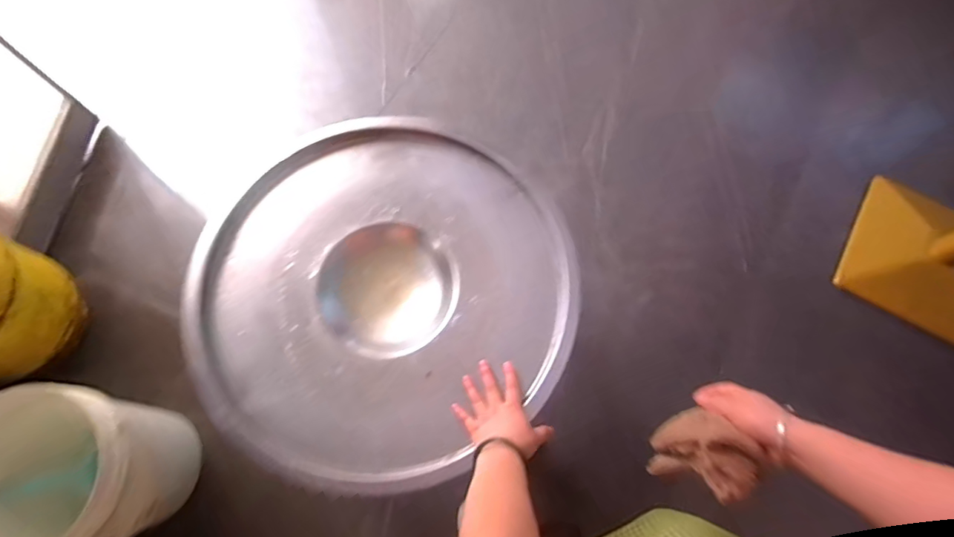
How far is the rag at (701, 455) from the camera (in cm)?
57.4
